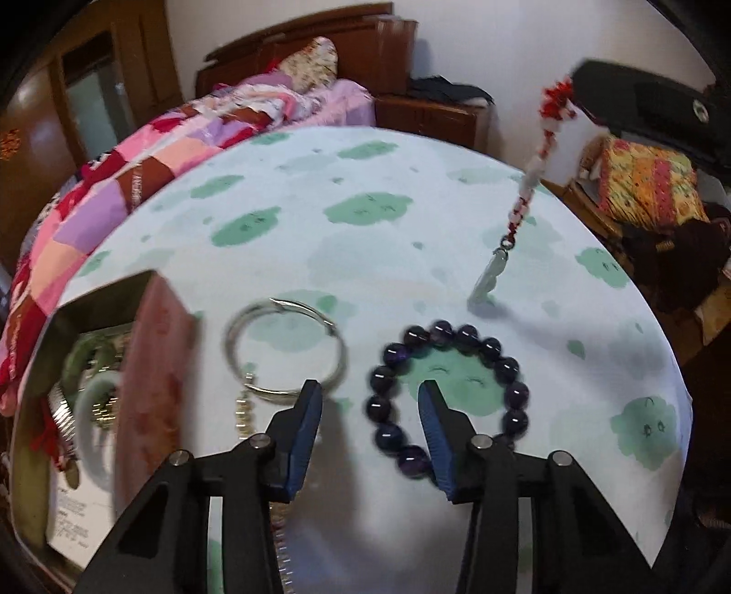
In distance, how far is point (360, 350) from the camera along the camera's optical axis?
0.146 m

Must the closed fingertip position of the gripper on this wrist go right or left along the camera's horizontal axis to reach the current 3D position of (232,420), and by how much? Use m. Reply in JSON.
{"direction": "left", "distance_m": 0.069}

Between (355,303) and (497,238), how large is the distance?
4.60 inches

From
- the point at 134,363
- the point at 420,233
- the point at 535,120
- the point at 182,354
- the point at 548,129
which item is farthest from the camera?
the point at 535,120

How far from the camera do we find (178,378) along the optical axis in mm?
132

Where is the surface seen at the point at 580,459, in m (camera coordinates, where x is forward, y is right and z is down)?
(0.092, 0.101, 0.069)

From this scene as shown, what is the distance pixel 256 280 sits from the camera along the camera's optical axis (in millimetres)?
181

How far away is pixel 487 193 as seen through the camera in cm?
22.1

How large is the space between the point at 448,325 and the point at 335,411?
0.072 m

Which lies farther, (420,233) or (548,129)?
(420,233)

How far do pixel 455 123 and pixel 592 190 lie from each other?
0.700 m

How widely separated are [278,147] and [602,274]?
1.269ft

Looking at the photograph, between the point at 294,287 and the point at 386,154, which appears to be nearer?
the point at 294,287

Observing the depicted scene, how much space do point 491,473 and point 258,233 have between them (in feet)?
0.729

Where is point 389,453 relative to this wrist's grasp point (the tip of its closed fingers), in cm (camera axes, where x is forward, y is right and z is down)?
(-2.0, 0.9, 2.5)

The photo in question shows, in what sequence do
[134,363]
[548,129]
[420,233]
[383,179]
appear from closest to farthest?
[548,129], [134,363], [420,233], [383,179]

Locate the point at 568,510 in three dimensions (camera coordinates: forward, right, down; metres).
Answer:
(0.043, 0.049, 0.048)

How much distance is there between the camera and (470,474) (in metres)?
0.065

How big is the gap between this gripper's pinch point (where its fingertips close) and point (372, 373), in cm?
0.7

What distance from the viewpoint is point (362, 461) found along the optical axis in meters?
0.112

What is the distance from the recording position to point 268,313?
0.538ft

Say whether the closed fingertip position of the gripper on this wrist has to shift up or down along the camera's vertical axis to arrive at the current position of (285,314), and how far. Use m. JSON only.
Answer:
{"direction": "up", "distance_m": 0.035}

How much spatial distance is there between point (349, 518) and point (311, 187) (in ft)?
0.852

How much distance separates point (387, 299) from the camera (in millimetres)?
164

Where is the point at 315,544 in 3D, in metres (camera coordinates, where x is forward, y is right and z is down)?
(0.088, -0.023, 0.097)

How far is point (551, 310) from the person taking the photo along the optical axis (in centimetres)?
14.7
